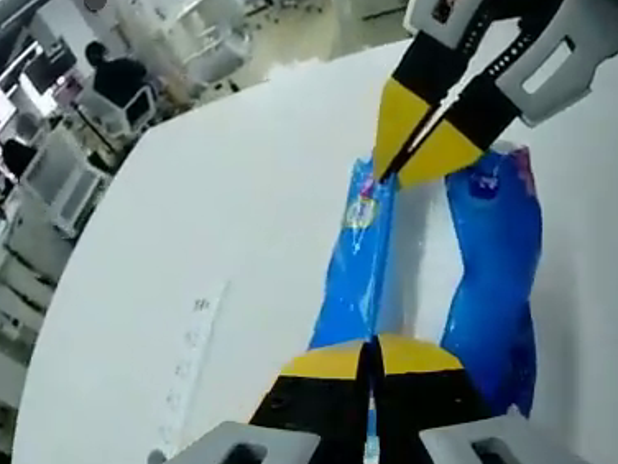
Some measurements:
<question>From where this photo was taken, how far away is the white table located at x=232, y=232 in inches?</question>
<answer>17.7 inches.</answer>
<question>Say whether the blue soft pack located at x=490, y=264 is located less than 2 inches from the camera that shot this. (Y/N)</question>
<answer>N</answer>
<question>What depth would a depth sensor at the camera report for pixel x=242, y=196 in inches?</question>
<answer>Roughly 19.1 inches from the viewpoint.</answer>
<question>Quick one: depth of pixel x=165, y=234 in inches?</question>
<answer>21.2 inches from the camera.</answer>
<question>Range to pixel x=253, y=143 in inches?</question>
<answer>I'd say 21.8 inches.</answer>
